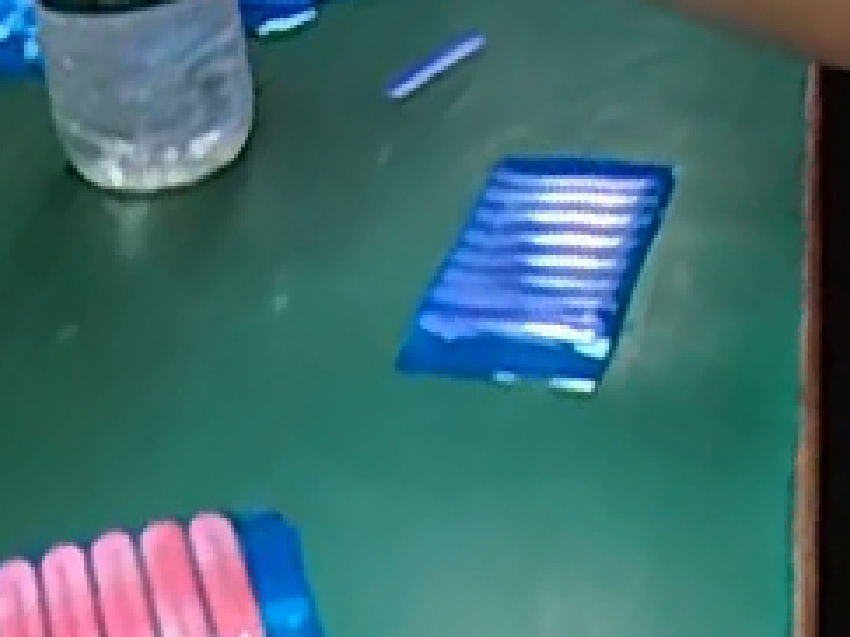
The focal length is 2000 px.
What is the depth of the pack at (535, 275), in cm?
58.1
